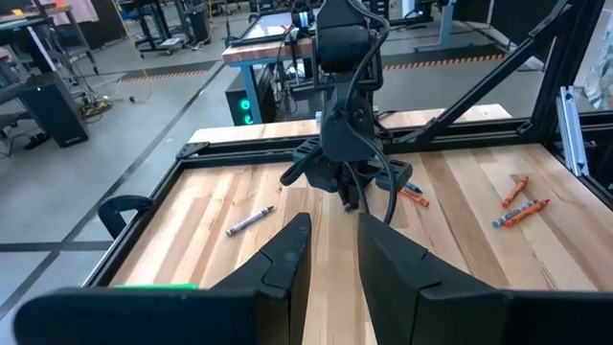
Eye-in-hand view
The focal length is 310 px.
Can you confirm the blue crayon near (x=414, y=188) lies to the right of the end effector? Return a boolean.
True
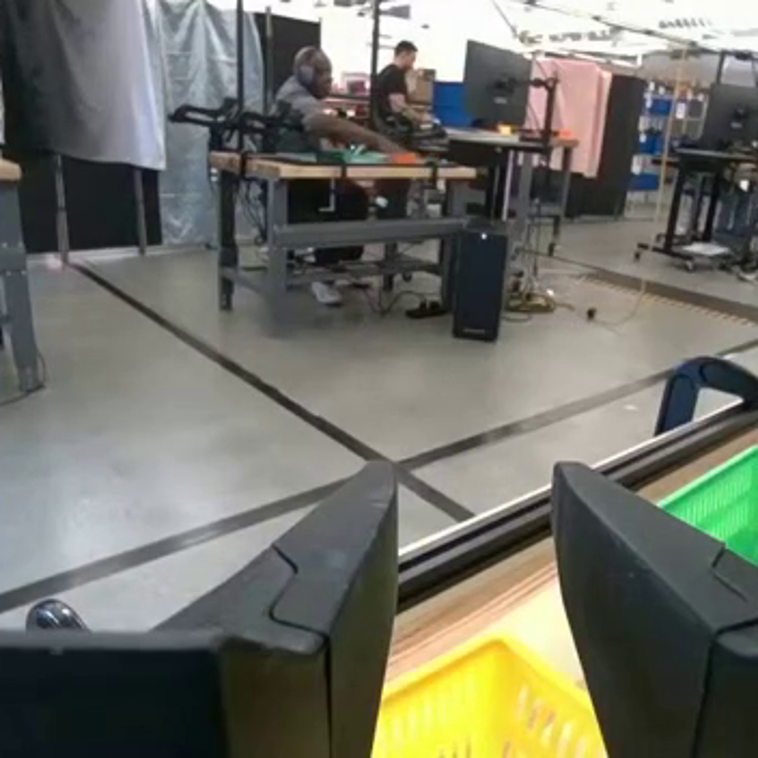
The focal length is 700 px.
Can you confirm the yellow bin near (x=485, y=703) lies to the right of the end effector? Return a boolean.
True
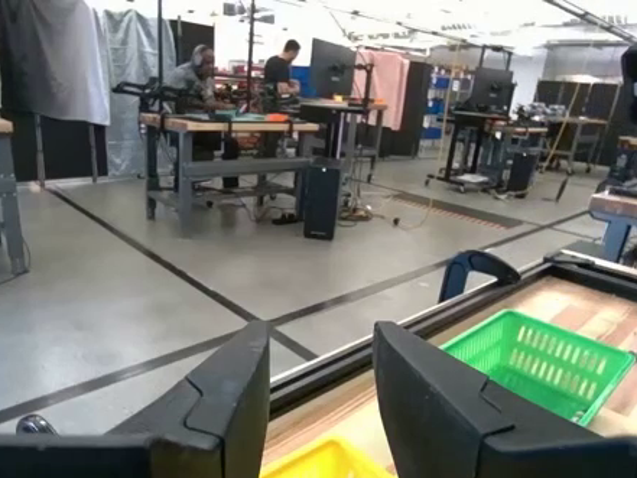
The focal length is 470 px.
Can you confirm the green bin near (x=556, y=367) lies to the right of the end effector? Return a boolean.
True
